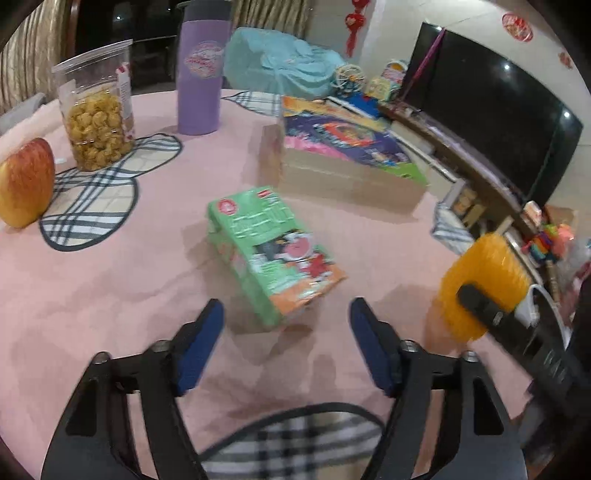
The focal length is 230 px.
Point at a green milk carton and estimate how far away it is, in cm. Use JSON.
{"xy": [282, 270], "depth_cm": 11.5}
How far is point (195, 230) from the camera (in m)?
0.16
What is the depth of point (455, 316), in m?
0.12
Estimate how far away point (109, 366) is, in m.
0.06
